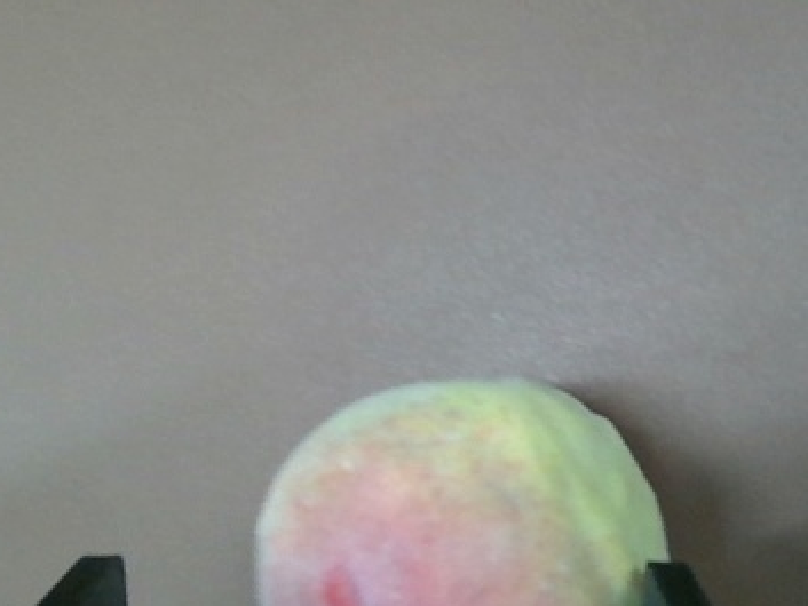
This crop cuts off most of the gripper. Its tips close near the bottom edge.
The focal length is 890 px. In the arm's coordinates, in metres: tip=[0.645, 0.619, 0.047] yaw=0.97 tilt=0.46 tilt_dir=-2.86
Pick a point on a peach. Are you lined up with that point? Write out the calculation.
Peach: pixel (461, 570)
Going straight down, the gripper lands at: (393, 579)
Offset right in the picture ≈ 0.019 m
Offset up in the picture ≈ 0.004 m
Picture right, in the arm's axes = (cos(yaw), sin(yaw)) = (cos(0.97), sin(0.97)) = (0.565, 0.825)
Picture up, in the arm's axes = (-sin(yaw), cos(yaw)) = (-0.825, 0.565)
Move = offset right · picture right + offset up · picture up = 0.019 · (0.565, 0.825) + 0.004 · (-0.825, 0.565) = (0.007, 0.018) m
New position = tip + move = (0.645, 0.619) + (0.007, 0.018) = (0.652, 0.637) m
Length of the move = √(0.007² + 0.018²) = 0.019 m
Lined up (within 0.02 m)? 0.019 < 0.02, so yes
